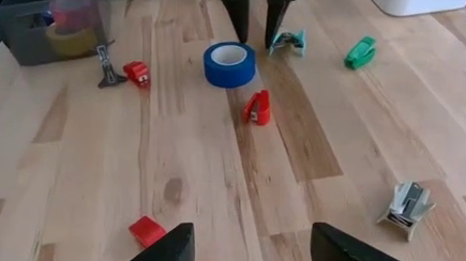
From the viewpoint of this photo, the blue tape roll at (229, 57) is 42.7 cm away.
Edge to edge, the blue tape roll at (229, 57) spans 5.8 cm.
